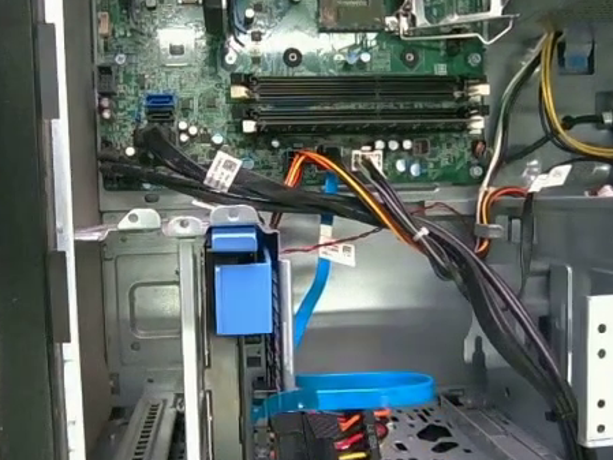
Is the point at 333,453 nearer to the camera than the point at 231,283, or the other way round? The point at 333,453, I think.
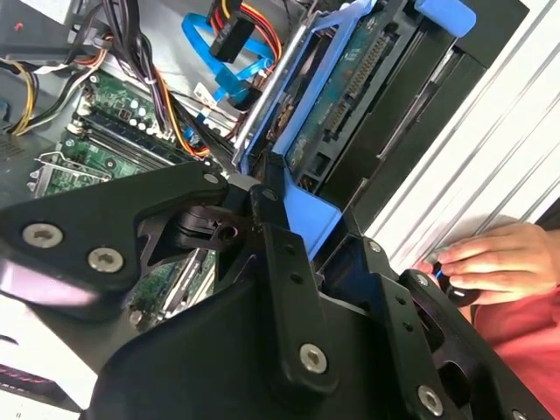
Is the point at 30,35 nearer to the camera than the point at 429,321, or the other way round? The point at 429,321, I think.
